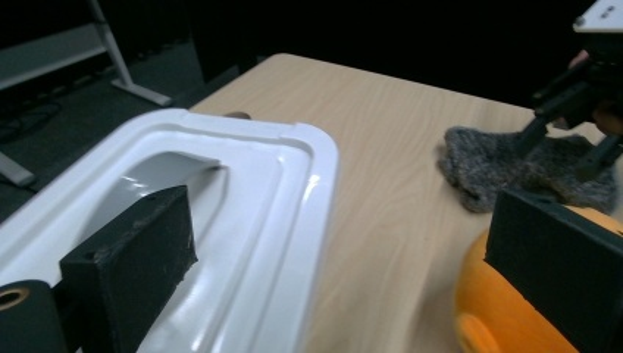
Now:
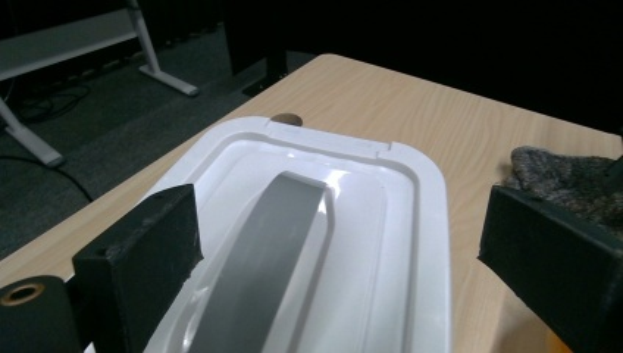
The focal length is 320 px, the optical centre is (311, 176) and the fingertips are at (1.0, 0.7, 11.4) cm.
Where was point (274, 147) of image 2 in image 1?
[187, 136]
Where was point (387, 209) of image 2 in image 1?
[280, 182]
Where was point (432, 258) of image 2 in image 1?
[310, 219]
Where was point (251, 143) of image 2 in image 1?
[168, 133]
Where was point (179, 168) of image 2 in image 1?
[92, 159]
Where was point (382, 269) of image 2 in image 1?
[265, 233]
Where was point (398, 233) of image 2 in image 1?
[286, 201]
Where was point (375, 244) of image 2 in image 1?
[262, 212]
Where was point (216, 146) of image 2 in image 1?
[131, 137]
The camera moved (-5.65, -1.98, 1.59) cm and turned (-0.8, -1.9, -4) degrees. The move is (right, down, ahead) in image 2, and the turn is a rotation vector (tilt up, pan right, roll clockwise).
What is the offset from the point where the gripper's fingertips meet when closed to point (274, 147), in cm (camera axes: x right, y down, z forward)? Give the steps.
In image 1: (187, 136)
Lens distortion: small
With the camera's turn undone = (187, 136) rotated by (0.8, 1.9, 4) degrees = (202, 124)
Parallax in x = 202 − 274 = -72 px
Pixels from centre = 202 − 311 = -109 px
Depth = (focal length × move right − pixels from centre × move ahead) ÷ parallax = (320 × (-5.65) − (-109) × 1.59) ÷ (-72) = (-1808 − (-173.31)) ÷ (-72) = -1634.69 ÷ (-72) = 22.7 cm
Right of the camera = (x − centre x) × depth ÷ focal length = (274 − 311) × 22.7 ÷ 320 = -2.6 cm
Down from the camera = (y − centre y) × depth ÷ focal length = (147 − 176) × 22.7 ÷ 320 = -2.1 cm
Offset = (right, down, depth) − fingertips = (-2.6, -2.1, 22.7) − (1.0, 0.7, 11.4) = (-3.6, -2.8, 11.3) cm
Between the fingers? no
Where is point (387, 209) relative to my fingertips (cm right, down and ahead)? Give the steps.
In image 1: (280, 182)
Lens distortion: small
With the camera's turn undone = (280, 182) rotated by (0.8, 1.9, 4) degrees = (290, 176)
Parallax in x = 290 − 387 = -97 px
Pixels from centre = 290 − 311 = -21 px
Depth = (focal length × move right − pixels from centre × move ahead) ÷ parallax = (320 × (-5.65) − (-21) × 1.59) ÷ (-97) = (-1808 − (-33.39)) ÷ (-97) = -1774.61 ÷ (-97) = 18.3 cm
Right of the camera = (x − centre x) × depth ÷ focal length = (387 − 311) × 18.3 ÷ 320 = 4.3 cm
Down from the camera = (y − centre y) × depth ÷ focal length = (209 − 176) × 18.3 ÷ 320 = 1.9 cm
Offset = (right, down, depth) − fingertips = (4.3, 1.9, 18.3) − (1.0, 0.7, 11.4) = (3.3, 1.2, 6.9) cm
Between the fingers? no
